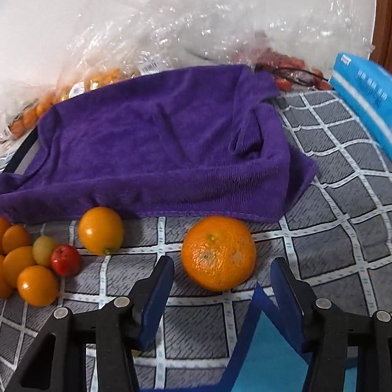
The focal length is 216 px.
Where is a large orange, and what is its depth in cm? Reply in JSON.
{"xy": [218, 253], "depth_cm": 10.3}
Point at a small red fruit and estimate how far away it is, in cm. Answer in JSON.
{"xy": [65, 260], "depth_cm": 11.9}
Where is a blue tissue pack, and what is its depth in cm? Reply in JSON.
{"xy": [388, 108], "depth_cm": 15.0}
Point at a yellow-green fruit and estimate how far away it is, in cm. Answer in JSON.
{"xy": [43, 250], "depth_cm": 12.1}
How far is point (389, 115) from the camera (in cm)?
15.1
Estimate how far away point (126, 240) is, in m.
0.14
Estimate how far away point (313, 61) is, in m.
0.28
